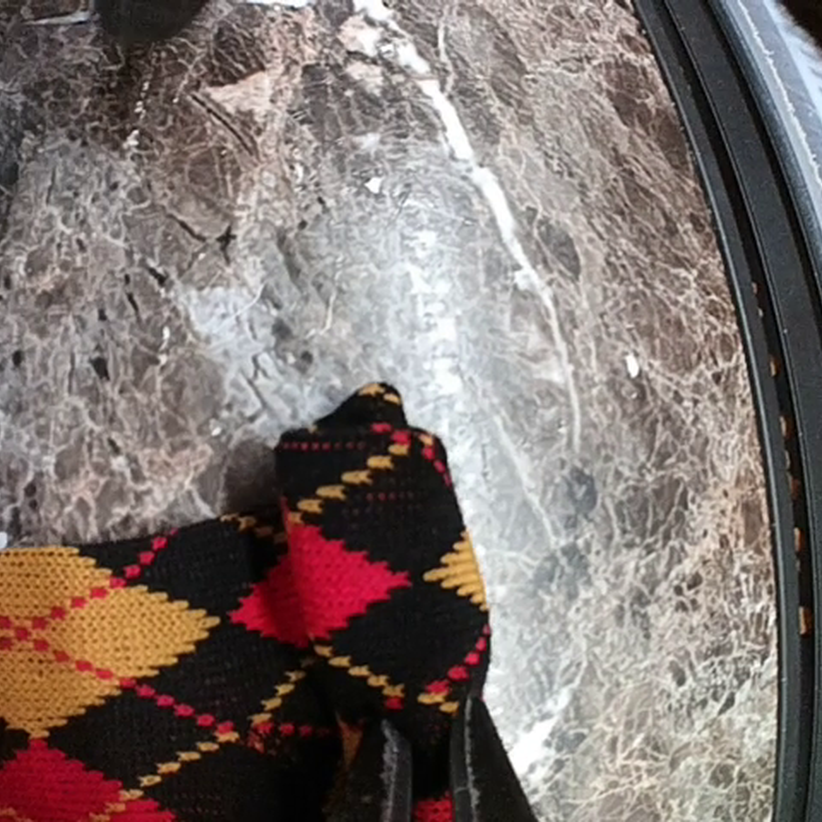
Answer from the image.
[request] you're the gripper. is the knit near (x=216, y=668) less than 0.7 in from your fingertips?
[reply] No.
